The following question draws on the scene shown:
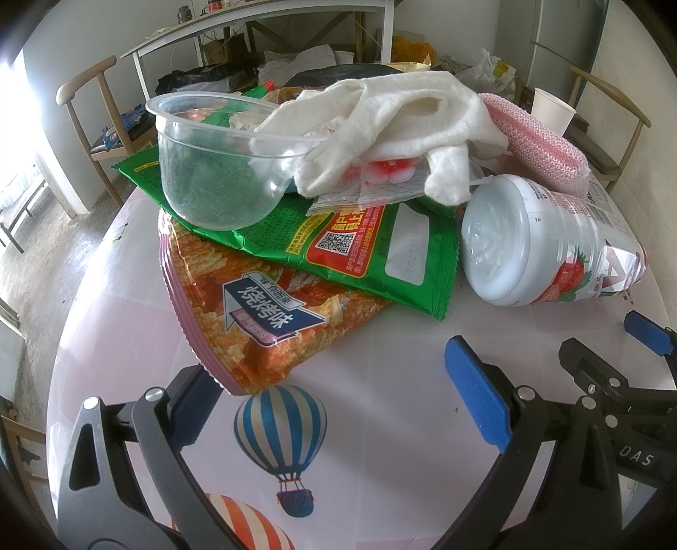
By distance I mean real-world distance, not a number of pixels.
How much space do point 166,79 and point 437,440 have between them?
4.839ft

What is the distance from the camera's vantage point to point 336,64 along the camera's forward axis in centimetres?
108.2

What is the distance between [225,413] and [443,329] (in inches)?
6.55

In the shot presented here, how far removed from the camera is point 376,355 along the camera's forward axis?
0.558ft

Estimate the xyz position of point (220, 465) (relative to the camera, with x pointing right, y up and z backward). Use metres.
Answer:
(-0.077, -0.125, -0.119)

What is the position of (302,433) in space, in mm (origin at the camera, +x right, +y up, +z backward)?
(-23, -100, -138)

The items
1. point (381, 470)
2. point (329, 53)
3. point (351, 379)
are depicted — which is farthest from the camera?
point (329, 53)

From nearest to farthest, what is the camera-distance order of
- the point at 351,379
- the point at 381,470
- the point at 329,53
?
1. the point at 381,470
2. the point at 351,379
3. the point at 329,53

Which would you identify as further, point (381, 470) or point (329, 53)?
point (329, 53)

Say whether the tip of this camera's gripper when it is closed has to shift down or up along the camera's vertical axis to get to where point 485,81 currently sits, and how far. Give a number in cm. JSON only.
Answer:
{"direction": "up", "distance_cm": 109.0}

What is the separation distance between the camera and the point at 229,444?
0.130 m

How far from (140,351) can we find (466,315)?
10.86 inches

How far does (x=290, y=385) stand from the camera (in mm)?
157

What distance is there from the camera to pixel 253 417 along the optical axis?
14.2cm

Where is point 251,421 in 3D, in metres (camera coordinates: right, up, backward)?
(-0.056, -0.096, -0.140)

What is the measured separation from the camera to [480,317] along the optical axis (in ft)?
0.613

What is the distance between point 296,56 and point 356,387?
146.1 centimetres

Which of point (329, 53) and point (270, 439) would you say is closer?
point (270, 439)

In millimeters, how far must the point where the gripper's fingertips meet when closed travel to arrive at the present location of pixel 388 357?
57

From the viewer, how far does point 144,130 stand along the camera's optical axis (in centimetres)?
55.6

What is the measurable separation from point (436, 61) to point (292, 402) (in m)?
1.967

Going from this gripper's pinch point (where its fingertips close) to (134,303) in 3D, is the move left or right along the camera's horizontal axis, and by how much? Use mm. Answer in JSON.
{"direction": "left", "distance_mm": 201}

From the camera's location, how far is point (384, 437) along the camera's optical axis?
0.135m

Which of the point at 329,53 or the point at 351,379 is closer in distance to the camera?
the point at 351,379

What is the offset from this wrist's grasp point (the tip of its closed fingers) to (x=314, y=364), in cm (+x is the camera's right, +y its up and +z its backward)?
(-1.6, -2.8, -3.6)

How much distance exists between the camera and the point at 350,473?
122mm

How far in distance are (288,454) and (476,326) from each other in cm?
16.4
